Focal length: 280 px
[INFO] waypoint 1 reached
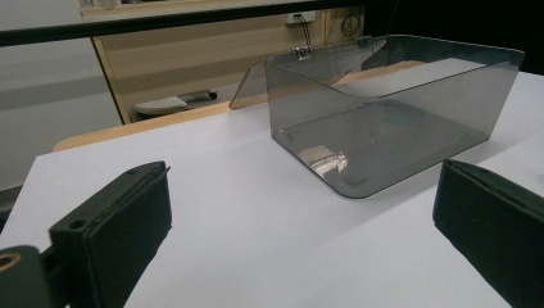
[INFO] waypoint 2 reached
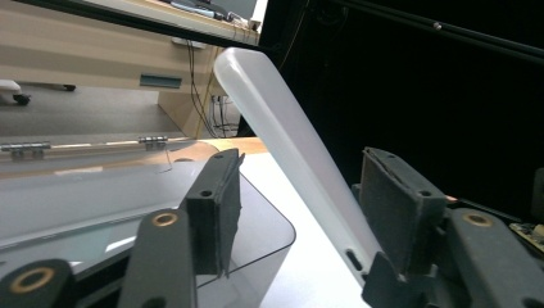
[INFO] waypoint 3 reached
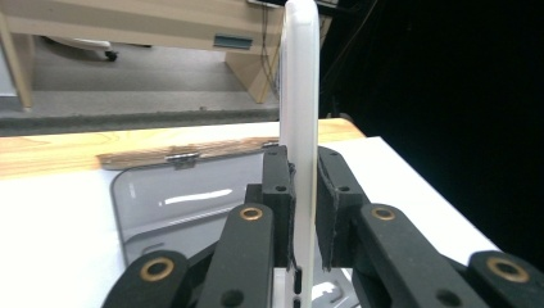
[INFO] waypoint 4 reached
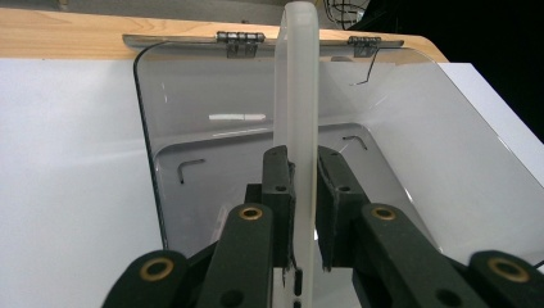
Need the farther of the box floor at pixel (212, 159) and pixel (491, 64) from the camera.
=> pixel (491, 64)
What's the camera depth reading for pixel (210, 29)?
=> 352 mm
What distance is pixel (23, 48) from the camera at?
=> 259 mm
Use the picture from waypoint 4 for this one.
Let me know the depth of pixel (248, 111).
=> 241 mm
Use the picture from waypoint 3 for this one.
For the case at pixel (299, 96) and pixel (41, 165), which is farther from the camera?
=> pixel (41, 165)
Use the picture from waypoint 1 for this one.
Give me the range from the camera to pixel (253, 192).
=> 268 mm
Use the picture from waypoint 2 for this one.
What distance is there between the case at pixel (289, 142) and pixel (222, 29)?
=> 1458 mm
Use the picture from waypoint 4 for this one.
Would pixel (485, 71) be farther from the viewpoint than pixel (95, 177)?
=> yes
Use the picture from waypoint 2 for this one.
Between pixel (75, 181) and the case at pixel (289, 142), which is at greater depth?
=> pixel (75, 181)
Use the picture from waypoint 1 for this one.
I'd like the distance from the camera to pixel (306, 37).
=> 1557 mm
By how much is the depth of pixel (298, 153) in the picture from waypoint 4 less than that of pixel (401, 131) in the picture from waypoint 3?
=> 1232 mm
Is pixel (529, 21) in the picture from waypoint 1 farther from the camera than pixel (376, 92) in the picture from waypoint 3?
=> no
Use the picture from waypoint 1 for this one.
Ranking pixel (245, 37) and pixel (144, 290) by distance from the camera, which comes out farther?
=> pixel (245, 37)
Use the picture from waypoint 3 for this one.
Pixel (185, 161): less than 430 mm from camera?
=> yes
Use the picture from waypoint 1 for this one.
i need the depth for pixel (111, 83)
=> 1231 mm
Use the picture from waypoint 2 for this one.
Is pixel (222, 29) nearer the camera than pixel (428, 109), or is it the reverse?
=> pixel (428, 109)
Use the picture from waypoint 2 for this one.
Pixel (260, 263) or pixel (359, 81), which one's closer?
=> pixel (260, 263)
